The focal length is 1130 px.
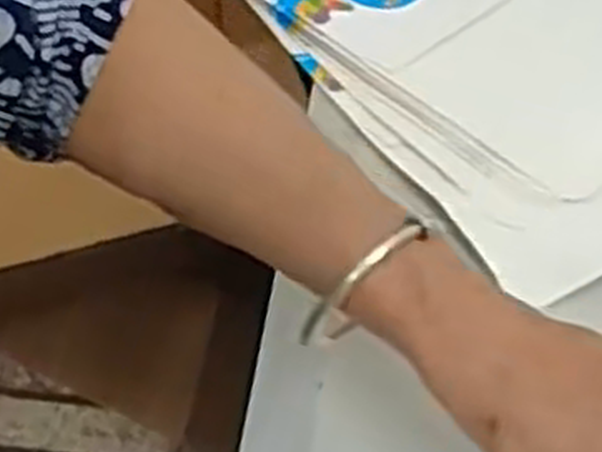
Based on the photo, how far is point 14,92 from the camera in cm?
36.0

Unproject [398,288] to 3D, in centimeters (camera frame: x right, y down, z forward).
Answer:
(2.9, 1.8, 33.0)

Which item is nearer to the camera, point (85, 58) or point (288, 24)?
point (85, 58)

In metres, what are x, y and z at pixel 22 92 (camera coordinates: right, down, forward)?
(-0.088, -0.043, 0.362)

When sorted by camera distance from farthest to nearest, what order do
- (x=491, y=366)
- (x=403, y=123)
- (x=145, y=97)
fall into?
1. (x=403, y=123)
2. (x=145, y=97)
3. (x=491, y=366)

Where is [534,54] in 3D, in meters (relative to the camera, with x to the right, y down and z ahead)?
(0.115, -0.084, 0.544)

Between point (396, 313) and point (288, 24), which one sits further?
point (288, 24)

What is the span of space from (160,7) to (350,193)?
9.5 centimetres

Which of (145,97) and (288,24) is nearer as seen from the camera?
(145,97)

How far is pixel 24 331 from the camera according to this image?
915 millimetres

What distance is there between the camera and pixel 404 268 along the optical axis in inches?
13.02

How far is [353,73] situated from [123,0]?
185mm

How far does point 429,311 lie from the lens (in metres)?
0.323

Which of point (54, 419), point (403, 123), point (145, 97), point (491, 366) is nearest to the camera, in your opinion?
point (491, 366)

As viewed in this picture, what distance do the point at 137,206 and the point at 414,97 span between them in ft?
0.606

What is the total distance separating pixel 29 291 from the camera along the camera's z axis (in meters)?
0.921

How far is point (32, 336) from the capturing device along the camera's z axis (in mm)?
913

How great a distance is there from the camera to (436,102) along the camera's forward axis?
51.7 centimetres

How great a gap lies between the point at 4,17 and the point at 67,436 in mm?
874

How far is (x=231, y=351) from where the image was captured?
881mm

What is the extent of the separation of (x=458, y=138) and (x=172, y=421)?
45.8 cm

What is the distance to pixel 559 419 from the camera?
300 mm

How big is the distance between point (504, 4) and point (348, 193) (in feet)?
0.866
